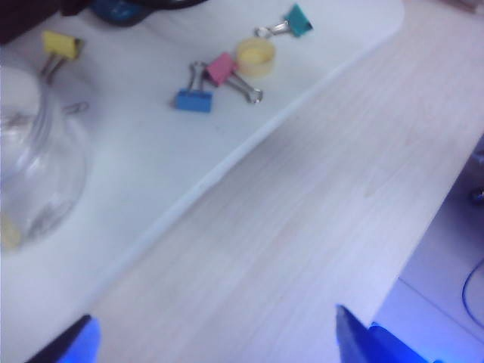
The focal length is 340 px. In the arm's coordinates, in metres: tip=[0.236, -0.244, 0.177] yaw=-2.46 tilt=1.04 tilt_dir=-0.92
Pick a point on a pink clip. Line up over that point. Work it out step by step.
Pink clip: at (222, 68)
Where the gripper would land: (218, 361)
Error right in the picture ≈ -0.009 m
Error up in the picture ≈ 0.200 m
Picture right, in the arm's axes = (cos(yaw), sin(yaw)) = (cos(-2.46), sin(-2.46)) = (-0.777, -0.630)
Picture up, in the arm's axes = (-sin(yaw), cos(yaw)) = (0.630, -0.777)
Move = error right × picture right + error up × picture up = -0.009 × (-0.777, -0.630) + 0.200 × (0.630, -0.777) = (0.133, -0.150) m
Goal = tip + move = (0.236, -0.244) + (0.133, -0.150) = (0.369, -0.394) m
Distance to move = √(0.133² + (-0.150)²) = 0.200 m
Lined up to begin with (within 0.02 m)? 0.200 ≥ 0.02, so no
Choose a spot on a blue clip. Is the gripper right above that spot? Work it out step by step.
Blue clip: at (193, 100)
Where the gripper would land: (218, 361)
Error right in the picture ≈ -0.029 m
Error up in the picture ≈ 0.166 m
Picture right, in the arm's axes = (cos(yaw), sin(yaw)) = (cos(-2.46), sin(-2.46)) = (-0.777, -0.630)
Picture up, in the arm's axes = (-sin(yaw), cos(yaw)) = (0.630, -0.777)
Move = error right × picture right + error up × picture up = -0.029 × (-0.777, -0.630) + 0.166 × (0.630, -0.777) = (0.127, -0.111) m
Goal = tip + move = (0.236, -0.244) + (0.127, -0.111) = (0.363, -0.355) m
Distance to move = √(0.127² + (-0.111)²) = 0.169 m
Lined up (within 0.02 m)? 0.169 ≥ 0.02, so no
